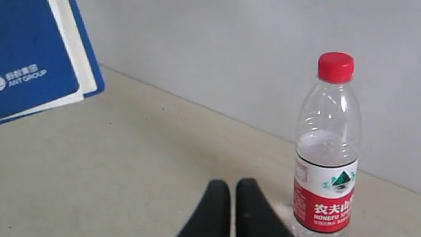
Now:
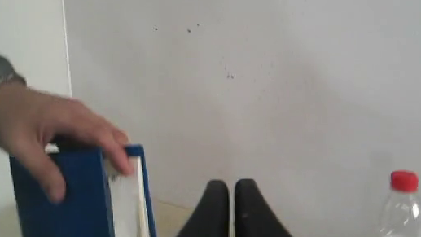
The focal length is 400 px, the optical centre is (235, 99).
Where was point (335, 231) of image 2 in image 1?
[280, 116]
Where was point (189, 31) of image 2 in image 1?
out of view
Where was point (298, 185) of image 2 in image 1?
[243, 62]
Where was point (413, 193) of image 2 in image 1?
[345, 83]
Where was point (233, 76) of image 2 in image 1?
out of view
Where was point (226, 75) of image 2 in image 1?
out of view
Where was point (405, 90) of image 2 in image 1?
out of view
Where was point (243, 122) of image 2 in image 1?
out of view
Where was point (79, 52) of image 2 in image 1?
out of view
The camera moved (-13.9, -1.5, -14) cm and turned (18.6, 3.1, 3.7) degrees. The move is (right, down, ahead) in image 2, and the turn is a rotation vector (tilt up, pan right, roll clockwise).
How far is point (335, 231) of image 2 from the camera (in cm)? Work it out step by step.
Same point in image 1: (280, 116)
Lens distortion: small
Corrected for the turn = (280, 116) rotated by (-18.6, -3.1, -3.7) degrees = (266, 250)
Shift in x = 266 − 335 = -69 px
Pixels from centre = 266 − 235 = 31 px
Depth = (focal length × move right − pixels from centre × move ahead) ÷ shift = (400 × (-13.9) − 31 × (-14)) ÷ (-69) = (-5560 − (-434)) ÷ (-69) = -5126 ÷ (-69) = 74.3 cm
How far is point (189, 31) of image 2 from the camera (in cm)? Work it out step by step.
Same point in image 1: out of view, so can't triangulate
Depth ≈ 85.5 cm
